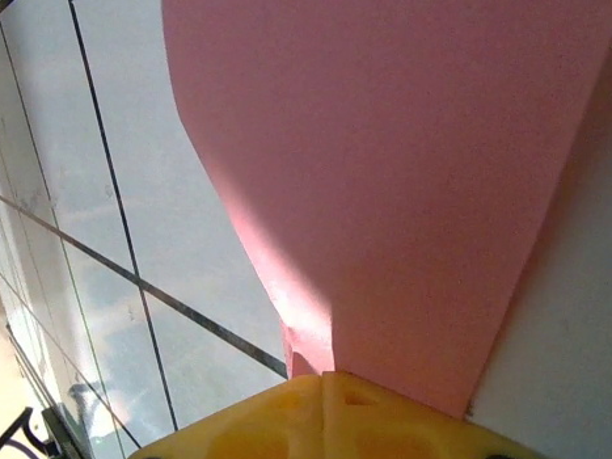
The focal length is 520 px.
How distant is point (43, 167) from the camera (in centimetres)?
23.1

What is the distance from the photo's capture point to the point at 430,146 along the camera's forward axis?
0.200 ft

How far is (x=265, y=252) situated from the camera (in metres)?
0.096

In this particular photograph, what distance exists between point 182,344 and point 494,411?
4.21 inches

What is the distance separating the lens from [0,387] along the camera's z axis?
0.683 m

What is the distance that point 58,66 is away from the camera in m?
0.170

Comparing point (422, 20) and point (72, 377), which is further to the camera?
point (72, 377)

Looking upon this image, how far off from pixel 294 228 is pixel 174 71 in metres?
0.041

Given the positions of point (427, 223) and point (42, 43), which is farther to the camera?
point (42, 43)

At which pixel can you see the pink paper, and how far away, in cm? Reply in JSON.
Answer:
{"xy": [416, 88], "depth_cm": 6.0}

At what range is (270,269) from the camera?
9.7 centimetres

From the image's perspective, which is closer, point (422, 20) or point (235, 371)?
point (422, 20)

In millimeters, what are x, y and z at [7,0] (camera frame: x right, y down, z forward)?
(-116, -89, 197)

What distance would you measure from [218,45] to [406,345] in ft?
0.188

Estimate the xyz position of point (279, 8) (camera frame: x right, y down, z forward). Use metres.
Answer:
(-0.004, -0.031, 0.072)

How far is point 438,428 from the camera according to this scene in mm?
70

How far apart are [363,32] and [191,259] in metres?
0.083

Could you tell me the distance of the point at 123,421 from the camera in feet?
0.849
